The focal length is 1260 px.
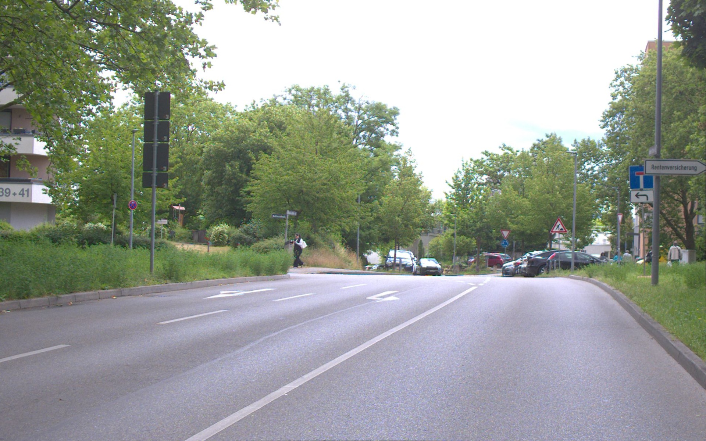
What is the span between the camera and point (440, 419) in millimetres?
9246

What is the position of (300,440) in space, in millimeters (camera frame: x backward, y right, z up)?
(-8327, -328, -1471)

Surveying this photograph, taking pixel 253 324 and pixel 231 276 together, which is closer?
pixel 253 324

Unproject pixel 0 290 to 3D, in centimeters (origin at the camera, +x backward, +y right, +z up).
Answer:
(-1839, -511, -109)

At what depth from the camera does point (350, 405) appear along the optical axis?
9772mm

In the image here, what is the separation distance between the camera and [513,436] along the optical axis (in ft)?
28.2

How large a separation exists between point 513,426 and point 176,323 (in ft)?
27.0

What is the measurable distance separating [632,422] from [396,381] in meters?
2.63

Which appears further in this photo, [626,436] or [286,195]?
[286,195]

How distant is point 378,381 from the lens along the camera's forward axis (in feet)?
36.7

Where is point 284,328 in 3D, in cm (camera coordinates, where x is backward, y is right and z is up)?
(-1618, -85, -144)

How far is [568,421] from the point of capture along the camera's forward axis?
9222mm

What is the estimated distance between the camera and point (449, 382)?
11.1 m

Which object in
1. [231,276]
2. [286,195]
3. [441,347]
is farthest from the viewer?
[286,195]

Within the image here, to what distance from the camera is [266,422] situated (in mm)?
8898

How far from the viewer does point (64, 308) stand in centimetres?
1945

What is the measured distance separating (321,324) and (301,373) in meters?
5.28

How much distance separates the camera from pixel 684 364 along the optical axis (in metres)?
12.8

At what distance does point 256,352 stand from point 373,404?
3560 mm

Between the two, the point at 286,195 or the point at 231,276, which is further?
the point at 286,195

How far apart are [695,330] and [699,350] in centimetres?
188

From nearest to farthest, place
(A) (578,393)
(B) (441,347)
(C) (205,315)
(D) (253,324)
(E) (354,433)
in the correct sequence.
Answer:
(E) (354,433) < (A) (578,393) < (B) (441,347) < (D) (253,324) < (C) (205,315)

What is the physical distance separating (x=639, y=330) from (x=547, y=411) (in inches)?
294
